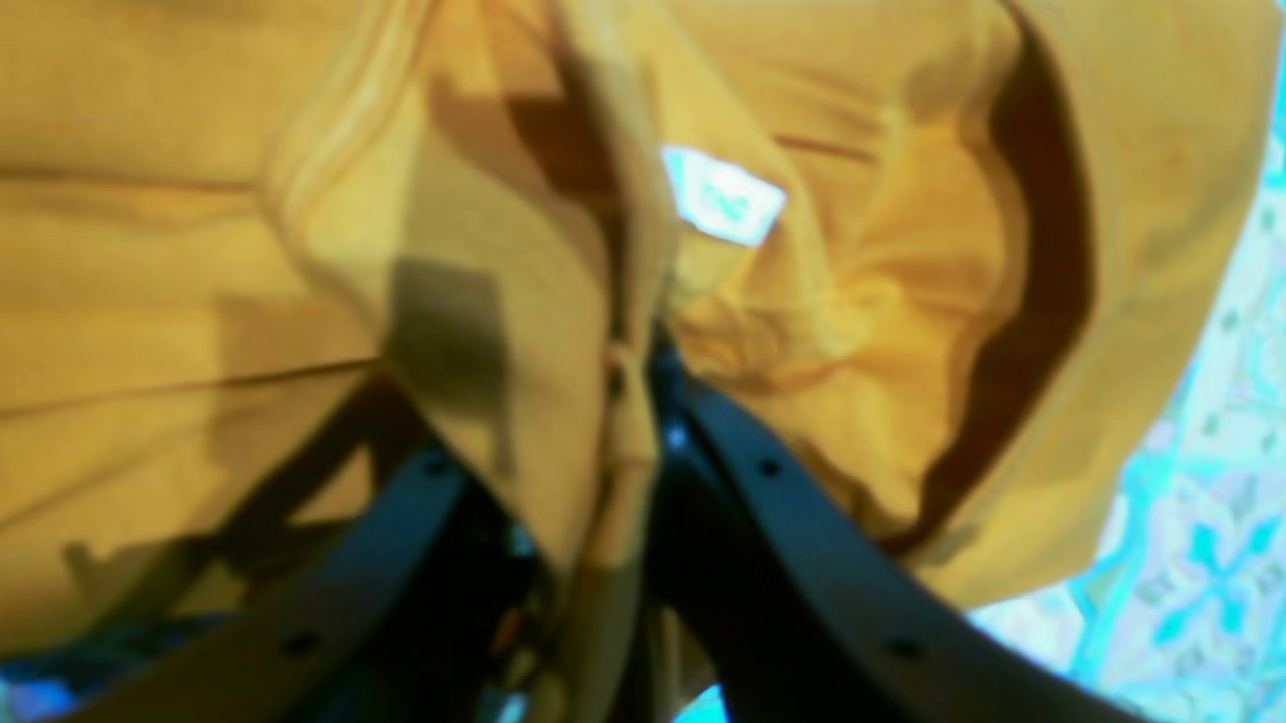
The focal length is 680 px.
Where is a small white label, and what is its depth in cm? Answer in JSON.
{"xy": [727, 196], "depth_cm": 13.4}
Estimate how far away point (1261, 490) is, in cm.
24.3
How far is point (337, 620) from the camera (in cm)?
6.2
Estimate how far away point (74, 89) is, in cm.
11.0
